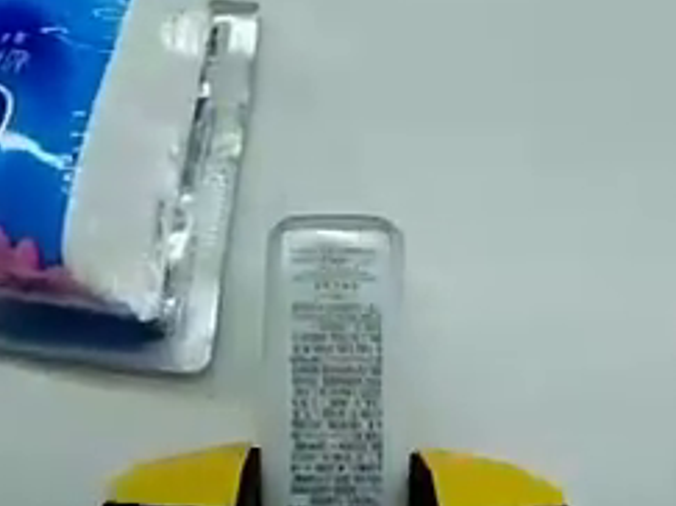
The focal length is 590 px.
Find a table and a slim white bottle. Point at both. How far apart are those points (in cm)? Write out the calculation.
Table: pixel (580, 15), depth ≈ 18.4 cm
Slim white bottle: pixel (335, 390), depth ≈ 10.8 cm
Offset across the image ≈ 13.4 cm
Depth offset = 18.4 - 10.8 = 7.6 cm
Distance = √(offset across the image² + depth offset²) = √(13.4² + 7.6²) = 15.4 cm
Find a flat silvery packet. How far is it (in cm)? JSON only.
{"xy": [210, 168], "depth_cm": 15.5}
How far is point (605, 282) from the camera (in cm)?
14.4
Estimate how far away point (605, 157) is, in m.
0.16
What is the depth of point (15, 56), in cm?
10.1
